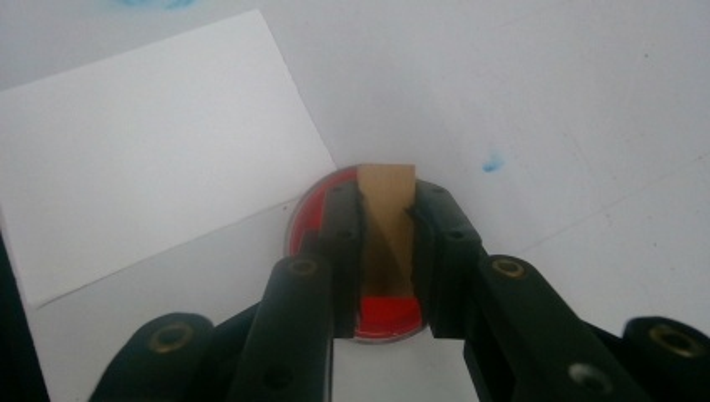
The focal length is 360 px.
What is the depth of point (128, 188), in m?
0.168
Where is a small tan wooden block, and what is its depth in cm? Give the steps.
Pixel: (385, 180)
Edges: (386, 164), (386, 295)
Apparent span = 295 - 164 = 131 px
Real span: about 3.7 cm
Depth = focal length * real span / apparent span = 360 * 3.7 / 131 = 10.2 cm
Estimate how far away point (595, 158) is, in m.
0.199
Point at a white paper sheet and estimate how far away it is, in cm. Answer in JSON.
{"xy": [161, 141], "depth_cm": 17.5}
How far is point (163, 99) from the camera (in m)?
0.180
